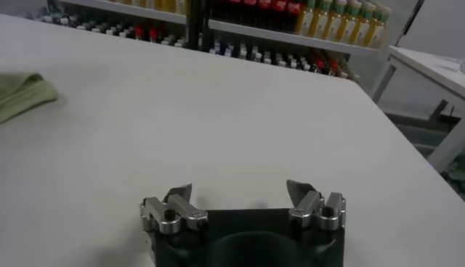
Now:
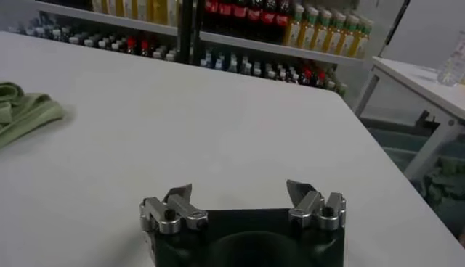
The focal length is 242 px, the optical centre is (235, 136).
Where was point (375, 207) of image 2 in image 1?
[404, 202]
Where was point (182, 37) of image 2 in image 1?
[191, 25]
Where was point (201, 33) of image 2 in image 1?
[210, 21]
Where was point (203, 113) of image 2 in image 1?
[214, 100]
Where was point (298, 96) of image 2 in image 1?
[314, 84]
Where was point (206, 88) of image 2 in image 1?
[217, 75]
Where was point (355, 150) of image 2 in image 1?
[378, 141]
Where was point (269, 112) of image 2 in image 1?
[285, 100]
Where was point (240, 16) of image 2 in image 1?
[250, 3]
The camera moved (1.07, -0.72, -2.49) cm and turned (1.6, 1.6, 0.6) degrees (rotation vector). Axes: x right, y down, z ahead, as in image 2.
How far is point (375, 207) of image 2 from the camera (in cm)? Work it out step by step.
Same point in image 1: (404, 202)
Lens distortion: small
Corrected for the turn = (404, 202) rotated by (-1.6, -1.6, -0.6) degrees = (396, 206)
Shift in x = 396 − 375 = 21 px
Pixels from centre = 396 − 235 = 161 px
Depth = (focal length × move right − pixels from centre × move ahead) / shift = (242 × 1.07 − 161 × (-2.49)) / 21 = (258.94 − (-400.89)) / 21 = 659.83 / 21 = 31.4 cm
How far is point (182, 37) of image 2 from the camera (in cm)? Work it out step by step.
Same point in image 1: (191, 25)
Lens distortion: small
Corrected for the turn = (191, 25) rotated by (-1.6, -1.6, -0.6) degrees = (183, 33)
Shift in y = 33 − 37 = -4 px, too small to triangulate
Depth by eye ≈ 115.5 cm
